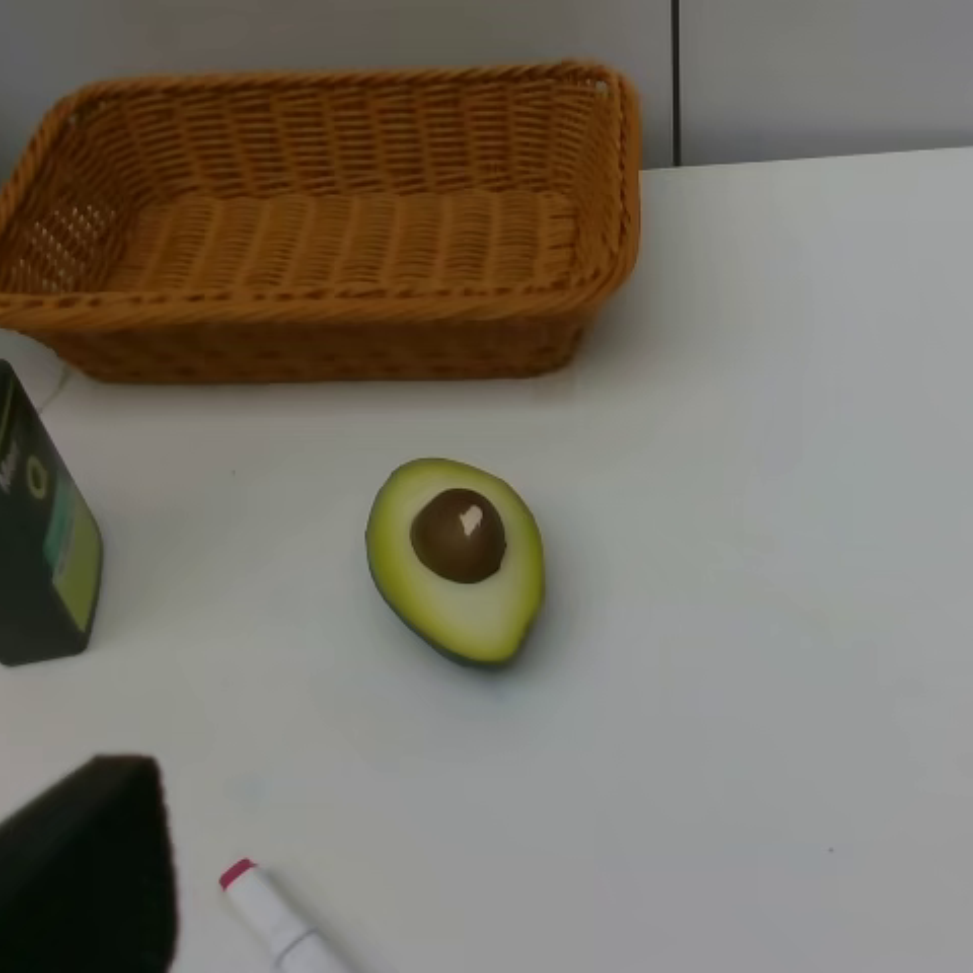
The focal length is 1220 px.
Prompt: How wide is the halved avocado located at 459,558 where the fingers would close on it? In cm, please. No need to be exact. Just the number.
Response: 7

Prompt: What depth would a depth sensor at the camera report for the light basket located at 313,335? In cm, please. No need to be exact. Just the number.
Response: 53

